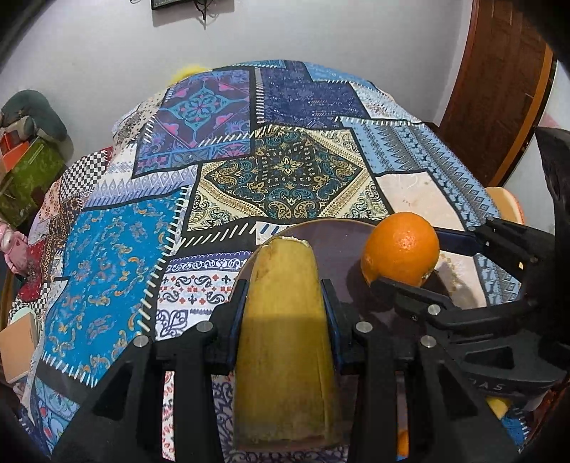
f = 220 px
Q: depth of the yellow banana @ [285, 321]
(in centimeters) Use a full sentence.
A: The distance between the lens and the yellow banana @ [285, 321] is 7.8 cm.
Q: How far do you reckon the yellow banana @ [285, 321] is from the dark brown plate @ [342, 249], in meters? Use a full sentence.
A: As the crow flies, the yellow banana @ [285, 321] to the dark brown plate @ [342, 249] is 0.125 m.
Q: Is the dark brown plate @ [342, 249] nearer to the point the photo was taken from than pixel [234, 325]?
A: No
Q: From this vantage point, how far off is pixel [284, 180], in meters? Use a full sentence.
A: Relative to the camera, pixel [284, 180] sits at a depth of 0.250 m.
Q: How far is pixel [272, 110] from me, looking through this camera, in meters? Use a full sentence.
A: Relative to the camera, pixel [272, 110] sits at a depth of 0.320 m.
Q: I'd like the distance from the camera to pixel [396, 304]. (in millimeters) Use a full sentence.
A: The z-distance from the camera to pixel [396, 304] is 106 mm.
